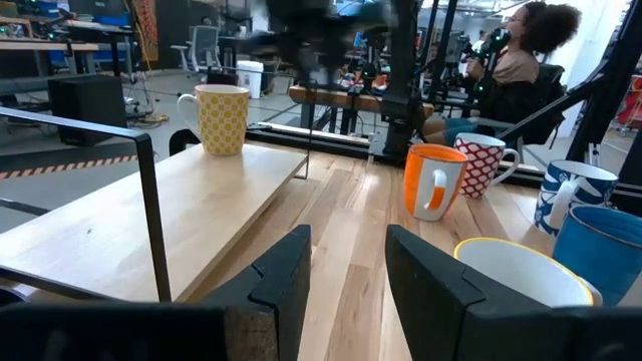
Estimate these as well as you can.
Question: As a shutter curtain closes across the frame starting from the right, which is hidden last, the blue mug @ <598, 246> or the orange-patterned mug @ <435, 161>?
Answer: the orange-patterned mug

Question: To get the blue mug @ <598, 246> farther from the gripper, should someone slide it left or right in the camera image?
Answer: right

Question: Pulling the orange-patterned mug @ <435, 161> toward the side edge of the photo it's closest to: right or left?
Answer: right

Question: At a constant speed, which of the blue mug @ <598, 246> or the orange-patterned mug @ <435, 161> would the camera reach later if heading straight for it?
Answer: the orange-patterned mug

